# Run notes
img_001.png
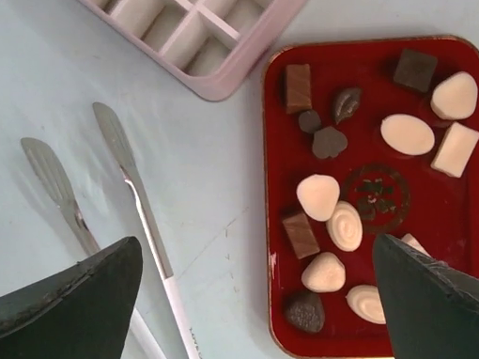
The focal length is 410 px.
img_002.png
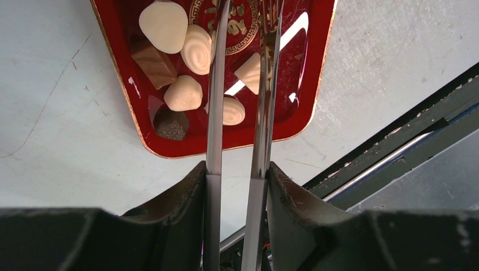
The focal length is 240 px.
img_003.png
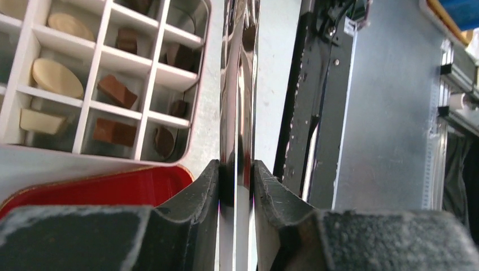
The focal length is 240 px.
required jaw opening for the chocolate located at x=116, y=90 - 0.7 inches
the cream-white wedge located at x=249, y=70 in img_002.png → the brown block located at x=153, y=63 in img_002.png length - 3.0 inches
